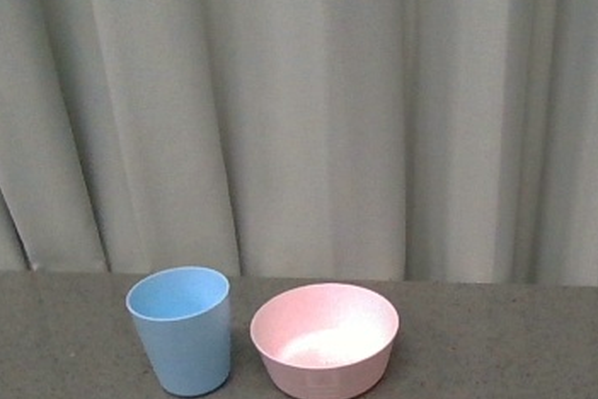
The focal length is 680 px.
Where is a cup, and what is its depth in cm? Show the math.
Location: (162, 297)
Endpoints: (178, 268), (178, 394)
Size in pixels = 394 - 268 = 126 px
Physical size ~ 10.1 cm
Depth = focal length * physical size / size in pixels = 680 * 10.1 / 126 = 54.5 cm
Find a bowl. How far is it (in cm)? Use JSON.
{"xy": [326, 335], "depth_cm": 59.7}
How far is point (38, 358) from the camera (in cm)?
58.2
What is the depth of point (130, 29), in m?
0.569
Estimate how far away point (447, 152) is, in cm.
64.6
